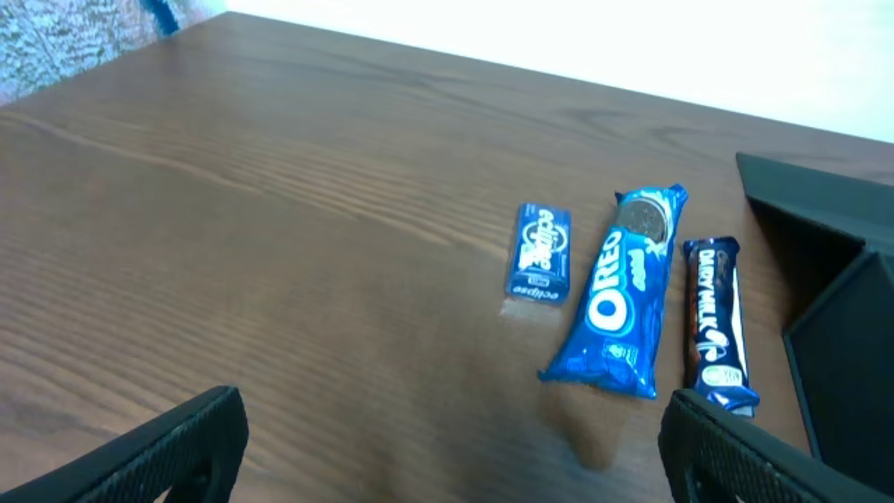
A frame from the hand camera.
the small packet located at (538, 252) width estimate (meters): 0.037
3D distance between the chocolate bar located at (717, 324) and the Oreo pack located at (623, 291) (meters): 0.062
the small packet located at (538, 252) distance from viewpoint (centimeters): 30.2
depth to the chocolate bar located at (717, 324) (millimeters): 265
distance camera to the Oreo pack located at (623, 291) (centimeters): 25.9
